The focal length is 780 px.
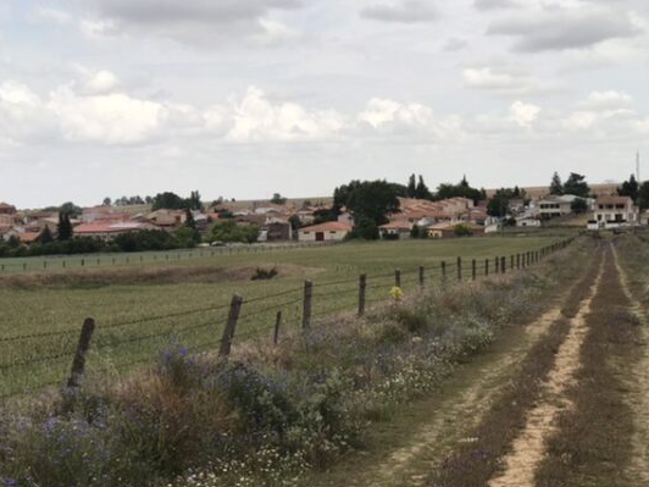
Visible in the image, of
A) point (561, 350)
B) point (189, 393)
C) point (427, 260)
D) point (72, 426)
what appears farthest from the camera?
point (427, 260)

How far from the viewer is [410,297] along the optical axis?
1899cm

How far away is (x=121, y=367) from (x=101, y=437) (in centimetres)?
647

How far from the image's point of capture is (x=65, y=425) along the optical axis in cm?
654

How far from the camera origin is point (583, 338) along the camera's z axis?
16.2 meters

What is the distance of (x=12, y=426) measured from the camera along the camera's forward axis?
6621mm

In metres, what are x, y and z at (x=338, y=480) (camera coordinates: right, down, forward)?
(0.13, 2.25, 7.40)

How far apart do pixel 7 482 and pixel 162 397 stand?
2107mm

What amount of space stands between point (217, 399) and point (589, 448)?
383 centimetres

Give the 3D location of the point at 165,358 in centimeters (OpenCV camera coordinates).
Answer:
(-167, 120, 820)

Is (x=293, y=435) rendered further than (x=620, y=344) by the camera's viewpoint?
No

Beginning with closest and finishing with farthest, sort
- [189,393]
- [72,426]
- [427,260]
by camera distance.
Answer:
[72,426] → [189,393] → [427,260]

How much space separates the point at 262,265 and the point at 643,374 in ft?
173

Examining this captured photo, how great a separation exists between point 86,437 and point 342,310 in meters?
17.2

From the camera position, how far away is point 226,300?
110ft

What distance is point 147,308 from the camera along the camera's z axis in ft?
103

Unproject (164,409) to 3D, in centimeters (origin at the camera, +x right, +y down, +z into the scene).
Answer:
(-151, 156, 735)

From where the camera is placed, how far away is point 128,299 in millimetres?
38627

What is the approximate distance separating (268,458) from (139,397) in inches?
54.8

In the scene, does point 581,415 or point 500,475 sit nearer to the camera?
point 500,475

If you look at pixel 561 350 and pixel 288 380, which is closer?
pixel 288 380

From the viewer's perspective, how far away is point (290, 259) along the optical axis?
252 ft

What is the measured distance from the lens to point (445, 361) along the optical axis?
1332cm
